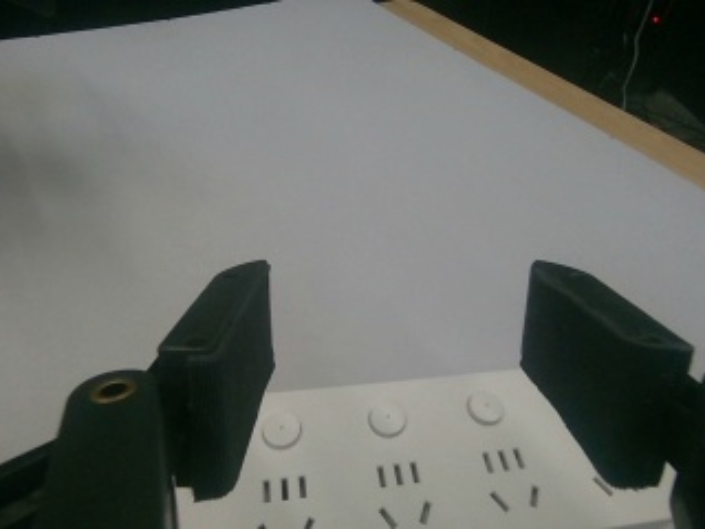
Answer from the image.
Query: Depth of the strip at (397, 452) from the viewer? Answer in inches. Just the number.
Result: 7.3
Query: Depth of pixel (137, 135) from the viewer? Answer in inches. Just the number.
Result: 14.6
Query: Depth of pixel (7, 417) from the viewer? Answer in inches. Just the number.
Result: 8.3
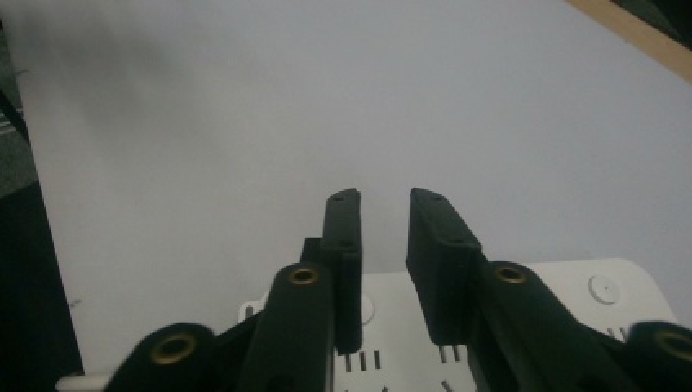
Query: Depth of the strip at (609, 294) from the viewer? Answer in inches. Just the number.
Result: 7.0
Query: Depth of pixel (263, 340) from the viewer? Answer in inches. Just the number.
Result: 2.2
Query: Depth of pixel (53, 126) from the viewer? Answer in inches. Just the number.
Result: 9.5
